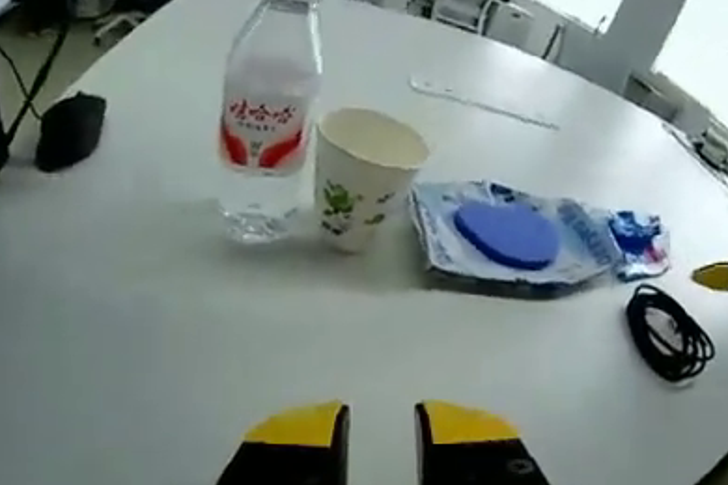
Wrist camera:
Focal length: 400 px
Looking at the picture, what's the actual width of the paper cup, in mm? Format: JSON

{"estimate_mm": 60}

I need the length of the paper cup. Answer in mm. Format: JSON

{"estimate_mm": 93}

